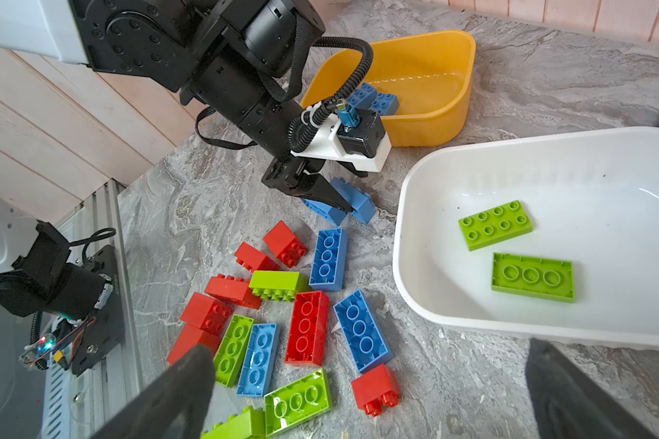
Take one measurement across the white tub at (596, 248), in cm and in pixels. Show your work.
Physical size ≈ 17.0 cm
Edge pixels: (591, 344), (603, 129)
Size in pixels = √((603 - 591)² + (344 - 129)²) = 215 px
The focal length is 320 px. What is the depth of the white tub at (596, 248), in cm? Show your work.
Distance from the camera = focal length × physical size / size in pixels = 320 × 17.0 / 215 = 25.3 cm
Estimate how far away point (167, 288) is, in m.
0.452
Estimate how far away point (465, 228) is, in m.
0.330
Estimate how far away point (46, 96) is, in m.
0.591
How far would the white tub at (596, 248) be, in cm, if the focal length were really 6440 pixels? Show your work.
Distance from the camera = focal length × physical size / size in pixels = 6440 × 17.0 / 215 = 509.2 cm
